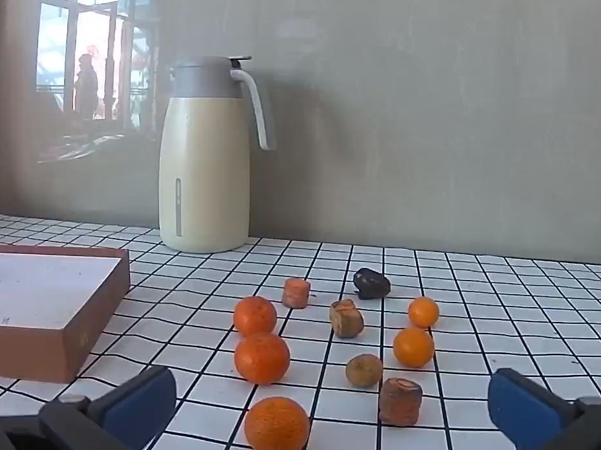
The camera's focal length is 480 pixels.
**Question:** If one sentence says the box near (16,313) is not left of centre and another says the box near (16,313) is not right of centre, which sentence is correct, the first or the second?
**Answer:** the second

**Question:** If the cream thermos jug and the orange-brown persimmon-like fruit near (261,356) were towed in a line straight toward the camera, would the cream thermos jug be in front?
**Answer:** no

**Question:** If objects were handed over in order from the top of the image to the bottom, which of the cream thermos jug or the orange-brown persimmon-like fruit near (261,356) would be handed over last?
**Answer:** the orange-brown persimmon-like fruit

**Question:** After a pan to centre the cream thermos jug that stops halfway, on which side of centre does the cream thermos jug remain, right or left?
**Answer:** left

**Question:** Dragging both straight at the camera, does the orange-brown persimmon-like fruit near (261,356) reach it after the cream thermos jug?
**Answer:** no

